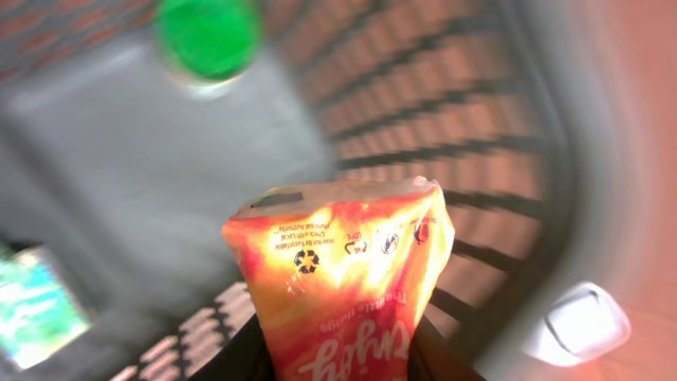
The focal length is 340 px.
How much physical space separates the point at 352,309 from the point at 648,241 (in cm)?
55.5

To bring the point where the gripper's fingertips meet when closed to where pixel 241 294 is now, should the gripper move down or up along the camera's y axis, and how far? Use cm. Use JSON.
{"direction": "down", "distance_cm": 5.5}

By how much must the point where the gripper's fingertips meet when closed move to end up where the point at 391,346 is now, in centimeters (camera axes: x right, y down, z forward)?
(1.1, -0.4, -2.9)

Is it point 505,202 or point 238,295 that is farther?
point 238,295

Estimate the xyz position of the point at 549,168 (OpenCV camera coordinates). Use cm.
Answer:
(10.7, -1.2, 17.4)

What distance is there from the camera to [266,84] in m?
0.334

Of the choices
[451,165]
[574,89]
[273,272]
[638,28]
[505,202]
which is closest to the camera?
[273,272]

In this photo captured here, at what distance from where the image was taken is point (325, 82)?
30.0cm

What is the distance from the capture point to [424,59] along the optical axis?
20.6 centimetres

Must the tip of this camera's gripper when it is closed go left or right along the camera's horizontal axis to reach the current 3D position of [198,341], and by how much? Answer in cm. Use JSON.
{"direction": "left", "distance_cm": 10.9}

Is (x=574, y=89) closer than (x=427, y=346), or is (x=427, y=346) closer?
(x=427, y=346)

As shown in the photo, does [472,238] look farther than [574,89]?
Yes

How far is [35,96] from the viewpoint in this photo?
0.264m

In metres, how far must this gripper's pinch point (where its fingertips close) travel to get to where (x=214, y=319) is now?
0.224

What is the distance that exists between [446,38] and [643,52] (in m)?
0.309

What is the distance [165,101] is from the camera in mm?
301

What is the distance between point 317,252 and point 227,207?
28.1cm

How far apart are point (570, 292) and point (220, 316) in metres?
0.245

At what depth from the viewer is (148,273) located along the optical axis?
0.986 feet

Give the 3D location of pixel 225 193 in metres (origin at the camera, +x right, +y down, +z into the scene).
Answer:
(-0.107, 0.001, 0.324)

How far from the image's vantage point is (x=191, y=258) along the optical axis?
314 millimetres

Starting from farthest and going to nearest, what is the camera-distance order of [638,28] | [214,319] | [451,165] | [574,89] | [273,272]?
[638,28] > [214,319] > [451,165] > [574,89] > [273,272]

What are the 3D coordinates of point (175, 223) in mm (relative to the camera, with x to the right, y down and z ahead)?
(-148, 29, 308)

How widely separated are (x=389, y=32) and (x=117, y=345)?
1.084 feet

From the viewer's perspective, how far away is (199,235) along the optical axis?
31.6 centimetres

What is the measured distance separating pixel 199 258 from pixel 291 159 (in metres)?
0.128

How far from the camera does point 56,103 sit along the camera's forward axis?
270 mm
